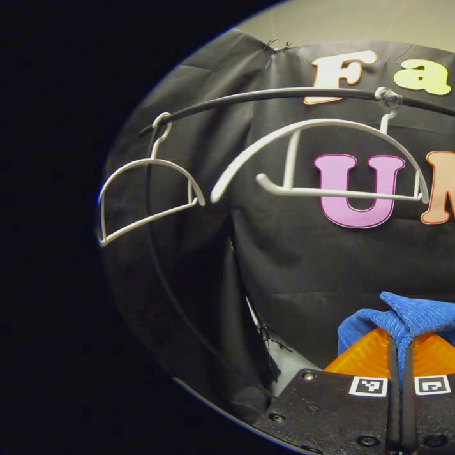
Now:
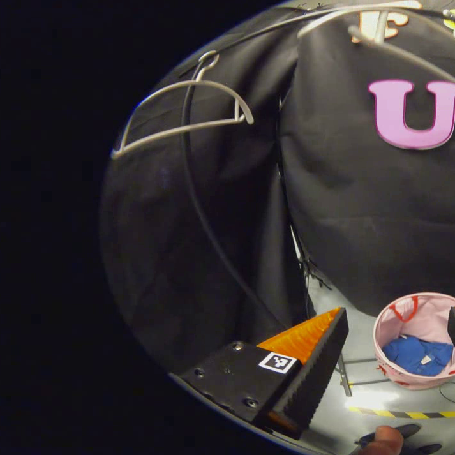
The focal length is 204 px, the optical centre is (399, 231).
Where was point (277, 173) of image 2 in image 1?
[231, 247]
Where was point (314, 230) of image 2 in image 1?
[268, 302]
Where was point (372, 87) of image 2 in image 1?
[318, 162]
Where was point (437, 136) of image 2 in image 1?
[378, 215]
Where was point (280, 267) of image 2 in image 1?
[240, 333]
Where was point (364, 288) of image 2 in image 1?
[321, 351]
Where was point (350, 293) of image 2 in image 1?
[308, 355]
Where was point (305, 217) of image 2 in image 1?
[259, 289]
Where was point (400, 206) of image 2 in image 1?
[347, 280]
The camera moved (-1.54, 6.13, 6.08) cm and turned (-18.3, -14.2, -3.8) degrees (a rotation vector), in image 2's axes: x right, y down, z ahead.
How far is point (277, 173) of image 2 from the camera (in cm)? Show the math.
Match in image 1: (231, 247)
Lens distortion: too large to triangulate
Estimated depth: about 62.4 cm
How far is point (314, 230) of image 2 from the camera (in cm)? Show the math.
Match in image 1: (268, 302)
Lens distortion: too large to triangulate
Estimated depth: about 77.8 cm
